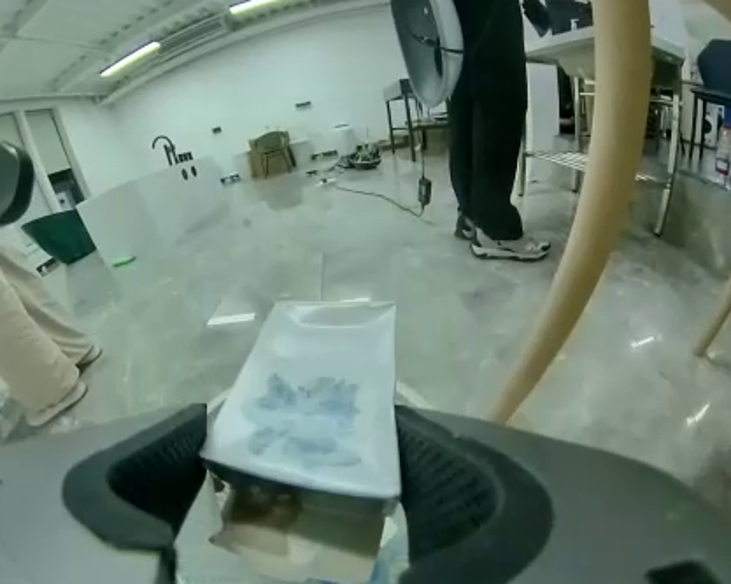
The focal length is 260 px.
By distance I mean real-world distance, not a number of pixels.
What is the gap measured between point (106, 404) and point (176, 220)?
168.5 cm

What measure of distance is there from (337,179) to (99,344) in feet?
7.609

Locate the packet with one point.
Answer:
[309,409]

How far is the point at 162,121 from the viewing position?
11.302ft

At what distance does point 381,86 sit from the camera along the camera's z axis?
3.963 metres

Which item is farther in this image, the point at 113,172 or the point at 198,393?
the point at 113,172

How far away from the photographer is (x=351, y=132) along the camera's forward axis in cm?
414.5

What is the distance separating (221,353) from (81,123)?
5625 mm

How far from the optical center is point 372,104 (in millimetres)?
4119

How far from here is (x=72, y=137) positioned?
7.400 ft

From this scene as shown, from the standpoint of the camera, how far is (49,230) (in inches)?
57.61

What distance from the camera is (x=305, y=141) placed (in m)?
4.080

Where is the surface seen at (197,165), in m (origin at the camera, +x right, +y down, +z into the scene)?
(-1.571, -1.245, 2.045)

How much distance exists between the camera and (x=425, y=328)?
67.1 cm

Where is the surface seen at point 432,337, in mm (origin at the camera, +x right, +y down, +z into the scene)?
(160, 108, 644)

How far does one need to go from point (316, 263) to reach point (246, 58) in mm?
4741

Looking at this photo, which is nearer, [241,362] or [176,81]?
[241,362]
